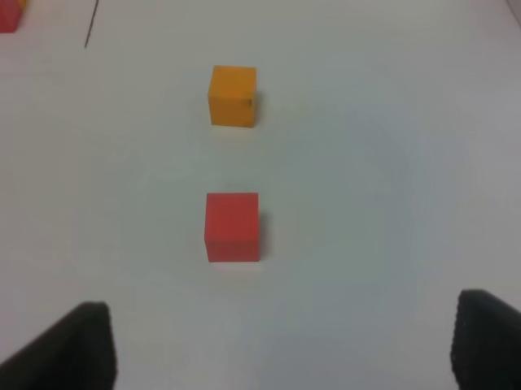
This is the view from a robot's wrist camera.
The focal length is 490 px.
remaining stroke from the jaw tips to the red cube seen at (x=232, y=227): 23.1 cm.
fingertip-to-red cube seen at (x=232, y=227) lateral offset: Left 1.8 cm.
